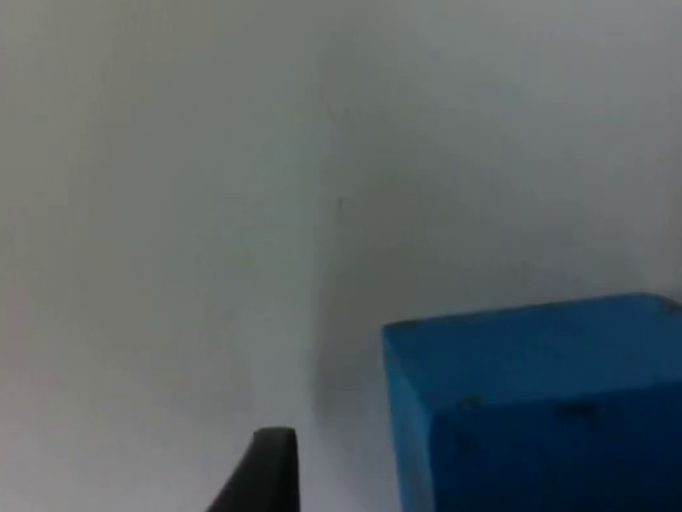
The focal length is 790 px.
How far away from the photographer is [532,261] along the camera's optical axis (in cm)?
14.5

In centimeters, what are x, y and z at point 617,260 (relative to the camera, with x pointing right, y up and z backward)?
(5.0, -0.1, -14.5)

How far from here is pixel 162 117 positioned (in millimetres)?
139

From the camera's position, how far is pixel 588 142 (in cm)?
14.4

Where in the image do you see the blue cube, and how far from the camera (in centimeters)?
(559, 427), 9.8 centimeters

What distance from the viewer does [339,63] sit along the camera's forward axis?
141 mm

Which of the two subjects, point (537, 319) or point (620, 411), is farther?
point (537, 319)

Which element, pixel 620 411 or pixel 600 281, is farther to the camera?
pixel 600 281

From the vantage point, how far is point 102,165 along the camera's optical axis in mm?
139

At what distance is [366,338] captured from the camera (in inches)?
5.66

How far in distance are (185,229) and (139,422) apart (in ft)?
0.118

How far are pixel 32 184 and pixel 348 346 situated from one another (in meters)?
0.063

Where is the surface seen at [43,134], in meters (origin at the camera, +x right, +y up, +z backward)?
(-0.052, 0.021, -0.138)

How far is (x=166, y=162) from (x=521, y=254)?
66mm

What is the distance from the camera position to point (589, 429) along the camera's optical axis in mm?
98

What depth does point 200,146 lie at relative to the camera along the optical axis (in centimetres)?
14.0

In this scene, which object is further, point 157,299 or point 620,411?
point 157,299

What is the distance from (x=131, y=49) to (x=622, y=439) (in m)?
0.101
